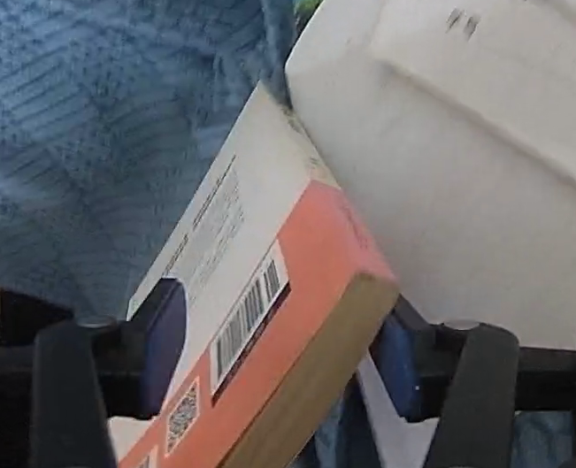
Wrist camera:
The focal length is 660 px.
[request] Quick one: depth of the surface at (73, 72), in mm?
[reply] The camera is 396 mm from the surface at (73, 72).
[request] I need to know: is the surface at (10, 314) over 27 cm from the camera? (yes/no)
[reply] Yes
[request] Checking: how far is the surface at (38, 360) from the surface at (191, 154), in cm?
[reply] The distance is about 37.6 cm.
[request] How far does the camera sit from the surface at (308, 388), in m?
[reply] 0.119 m.
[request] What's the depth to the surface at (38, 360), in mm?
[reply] I'd say 85 mm.
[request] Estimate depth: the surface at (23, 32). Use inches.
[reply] 14.5 in.
